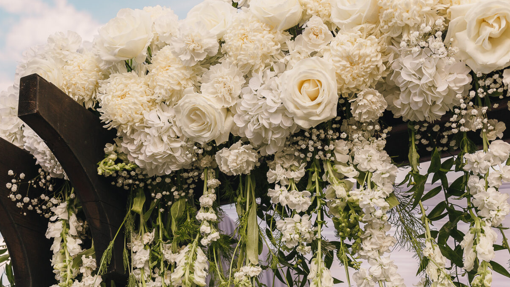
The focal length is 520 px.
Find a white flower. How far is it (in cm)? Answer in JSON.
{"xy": [489, 31], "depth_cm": 54.6}
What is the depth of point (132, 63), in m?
0.758
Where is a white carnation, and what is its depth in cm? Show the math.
Position in the image: (253, 43)
Edge pixels: (226, 35), (283, 52)
Span in pixels = √((283 - 226)² + (52 - 35)²) = 59 px
Physical span ≈ 7.5 cm
Distance from the camera = focal length × physical span / span in pixels = 520 × 7.5 / 59 = 66.1 cm
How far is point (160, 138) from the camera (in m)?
0.690
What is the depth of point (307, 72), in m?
0.602
